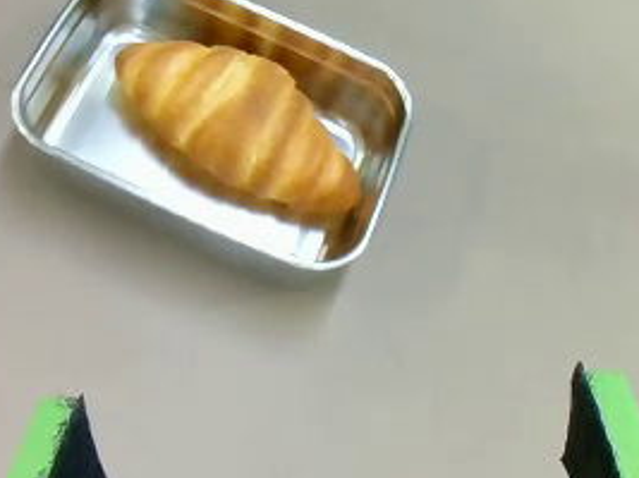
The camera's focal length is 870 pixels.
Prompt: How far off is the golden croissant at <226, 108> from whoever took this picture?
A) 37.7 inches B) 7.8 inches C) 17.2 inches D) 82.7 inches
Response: C)

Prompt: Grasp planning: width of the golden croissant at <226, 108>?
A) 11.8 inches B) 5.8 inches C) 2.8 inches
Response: C)

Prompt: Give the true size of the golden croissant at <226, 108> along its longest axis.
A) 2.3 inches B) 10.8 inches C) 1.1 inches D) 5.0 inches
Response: D)

